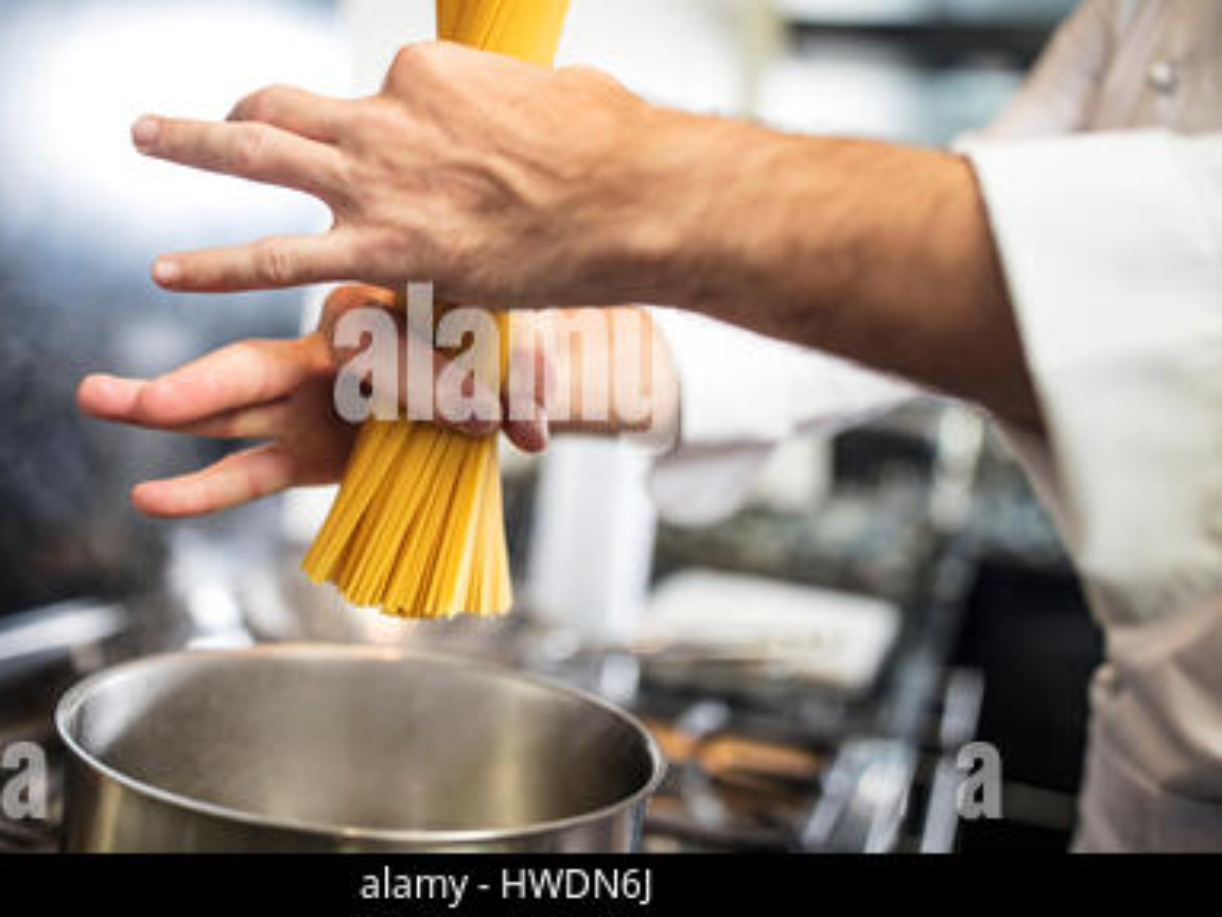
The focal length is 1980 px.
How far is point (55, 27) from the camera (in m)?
1.11
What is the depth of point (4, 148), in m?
1.10
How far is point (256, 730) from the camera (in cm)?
77.4
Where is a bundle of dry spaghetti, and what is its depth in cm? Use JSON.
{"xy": [412, 463], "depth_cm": 77.1}
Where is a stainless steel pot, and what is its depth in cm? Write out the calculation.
Position in the image: (345, 759)
Endpoints: (65, 740), (663, 765)
Size in the image = √((663 − 65)² + (765 − 740)²) = 599 px
Actual size ≈ 23.3 cm
Depth = focal length × actual size ÷ size in the image = 1980 × 23.3 ÷ 599 = 77.0 cm
